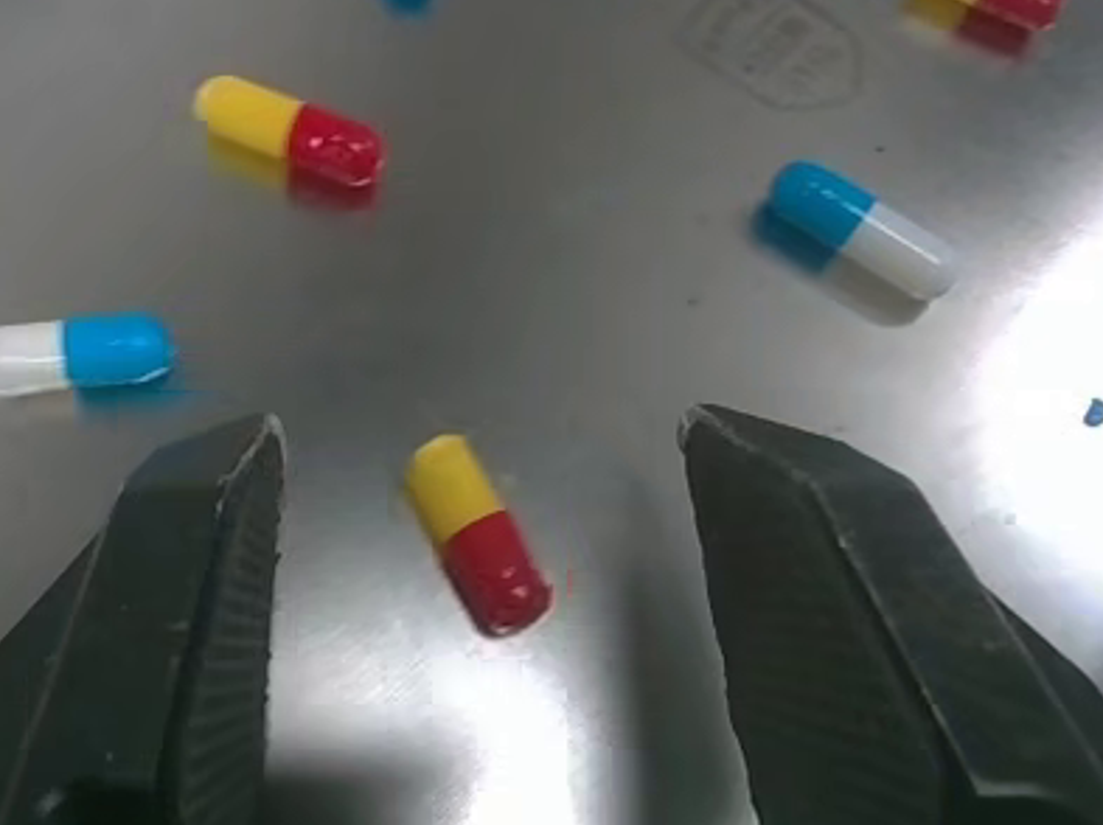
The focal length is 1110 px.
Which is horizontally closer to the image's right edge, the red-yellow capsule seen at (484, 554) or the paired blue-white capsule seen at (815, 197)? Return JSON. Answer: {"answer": "the paired blue-white capsule"}
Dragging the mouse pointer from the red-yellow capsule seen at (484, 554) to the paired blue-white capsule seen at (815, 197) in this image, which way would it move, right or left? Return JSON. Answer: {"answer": "right"}
